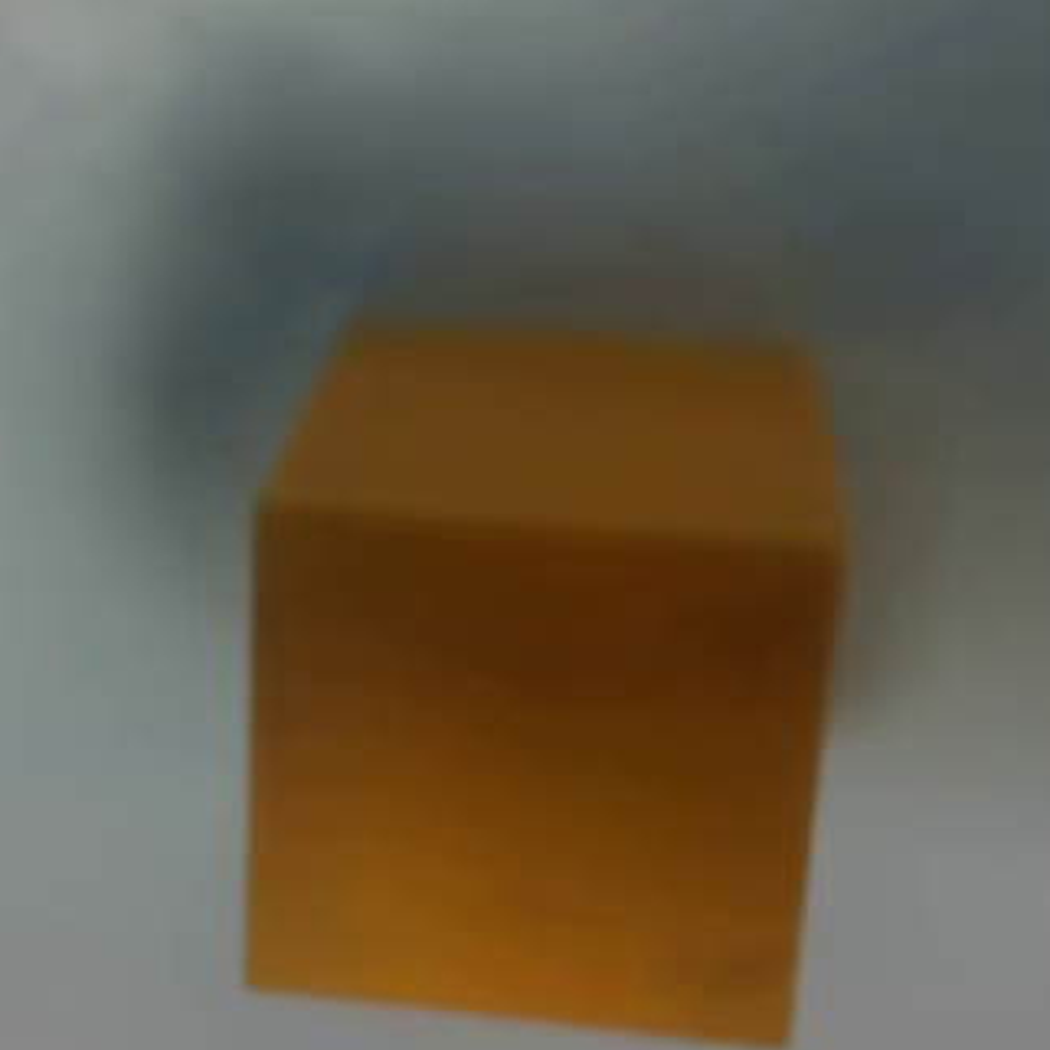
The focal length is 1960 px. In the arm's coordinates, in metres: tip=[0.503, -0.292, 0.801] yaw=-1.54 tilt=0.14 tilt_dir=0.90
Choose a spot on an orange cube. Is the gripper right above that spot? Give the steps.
Orange cube: pixel (547, 682)
Where the gripper would land: (504, 747)
Offset right in the picture ≈ 0.003 m
Offset up in the picture ≈ 0.005 m
Picture right, in the arm's axes = (cos(yaw), sin(yaw)) = (cos(-1.54), sin(-1.54)) = (0.031, -1.000)
Picture up, in the arm's axes = (-sin(yaw), cos(yaw)) = (1.000, 0.031)
Move = offset right × picture right + offset up × picture up = 0.003 × (0.031, -1.000) + 0.005 × (1.000, 0.031) = (0.005, -0.003) m
Goal = tip + move = (0.503, -0.292) + (0.005, -0.003) = (0.508, -0.295) m
Distance to move = √(0.005² + (-0.003)²) = 0.006 m
Lined up (within 0.02 m)? 0.006 < 0.02, so yes
